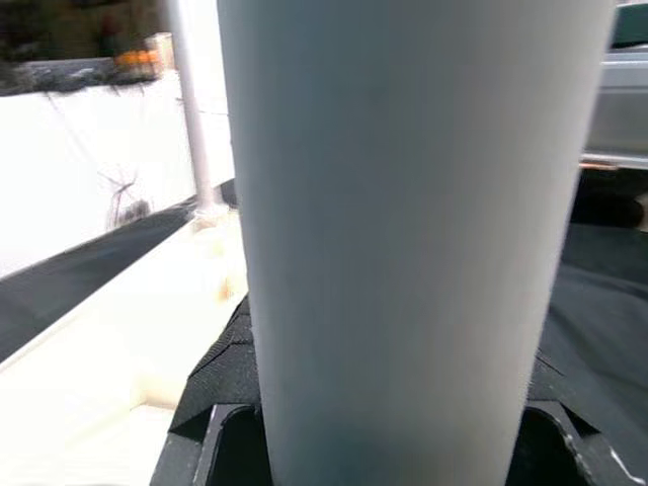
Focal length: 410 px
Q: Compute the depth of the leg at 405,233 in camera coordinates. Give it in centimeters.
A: Close to 4.7 centimeters.
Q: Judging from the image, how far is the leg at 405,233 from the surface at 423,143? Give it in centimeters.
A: About 1.0 centimeters.
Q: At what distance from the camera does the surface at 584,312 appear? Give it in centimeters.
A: Around 42.4 centimeters.
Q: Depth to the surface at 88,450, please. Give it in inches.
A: Estimated at 12.1 inches.
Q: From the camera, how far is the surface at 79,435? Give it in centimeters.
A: Close to 31.4 centimeters.
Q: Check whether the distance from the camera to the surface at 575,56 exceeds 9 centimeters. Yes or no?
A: no
